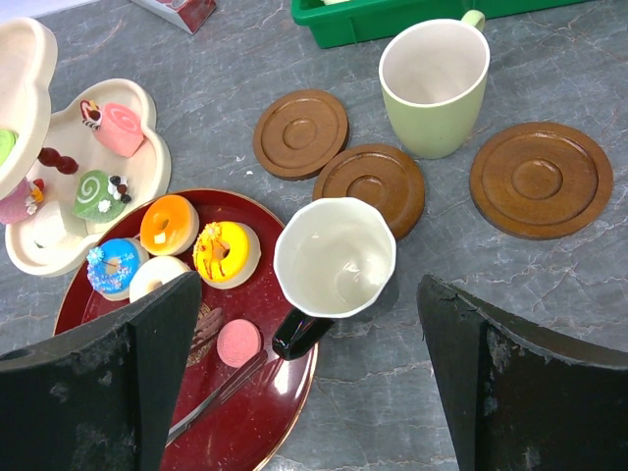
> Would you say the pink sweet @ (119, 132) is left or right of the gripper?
Left
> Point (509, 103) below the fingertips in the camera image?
No
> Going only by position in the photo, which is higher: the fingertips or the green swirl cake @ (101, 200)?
The green swirl cake @ (101, 200)
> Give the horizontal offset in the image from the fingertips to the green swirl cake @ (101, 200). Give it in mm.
239mm left
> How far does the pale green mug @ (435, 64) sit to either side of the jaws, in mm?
113mm right
